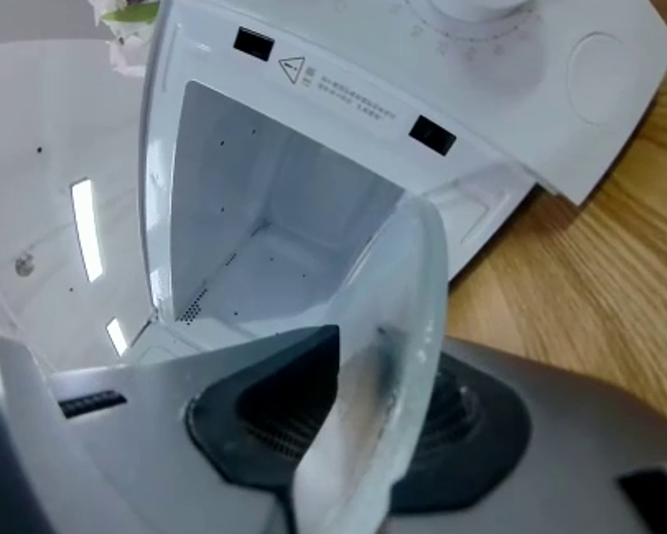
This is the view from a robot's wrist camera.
The actual distance between the spot at pixel 438,116 and the spot at pixel 379,173 is close to 4 cm.
The actual distance between the spot at pixel 275,366 and the spot at pixel 559,252 is close to 14 cm.
The actual distance between the spot at pixel 573,261 and the spot at pixel 233,335 is close to 34 cm.
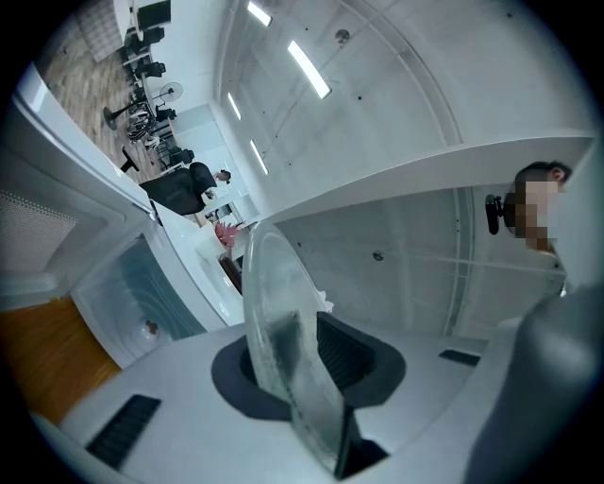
The actual distance between the spot at pixel 188,292 and the spot at pixel 311,224 is close to 324 cm.
The actual distance between the spot at pixel 424,181 and the spot at pixel 426,268 is close to 166 cm.
The actual distance between the spot at pixel 268,125 and the spot at pixel 371,216 is close to 332 cm.
